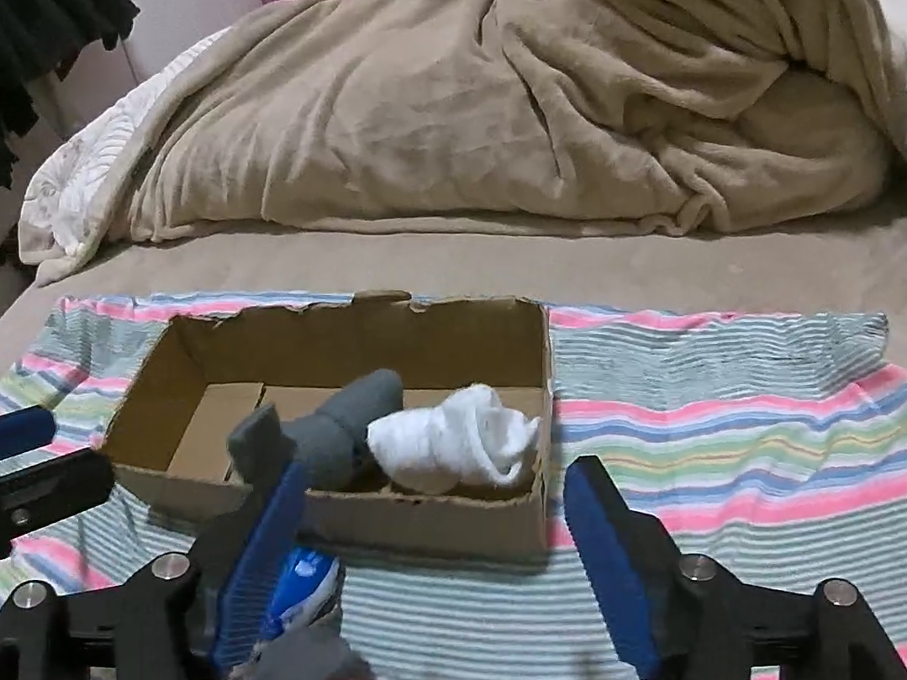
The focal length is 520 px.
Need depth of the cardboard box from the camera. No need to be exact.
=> 14 inches
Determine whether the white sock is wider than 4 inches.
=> No
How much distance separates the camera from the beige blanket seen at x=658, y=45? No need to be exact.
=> 15 inches
